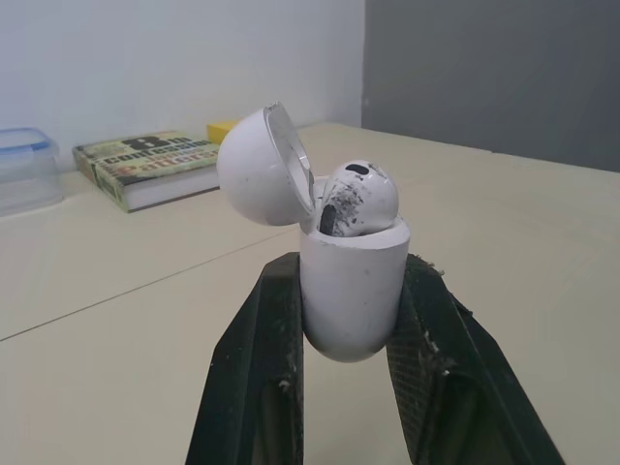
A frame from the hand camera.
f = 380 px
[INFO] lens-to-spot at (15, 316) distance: 254 millimeters.
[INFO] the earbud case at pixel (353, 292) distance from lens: 68 millimeters.
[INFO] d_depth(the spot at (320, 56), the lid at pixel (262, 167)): 728 millimeters.
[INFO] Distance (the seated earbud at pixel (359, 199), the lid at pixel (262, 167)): 18 millimeters.
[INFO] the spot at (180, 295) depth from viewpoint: 272 millimeters.
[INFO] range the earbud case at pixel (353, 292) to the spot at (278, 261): 20 millimeters.
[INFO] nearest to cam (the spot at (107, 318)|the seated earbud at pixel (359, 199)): The seated earbud at pixel (359, 199).
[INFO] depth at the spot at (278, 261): 81 millimeters.
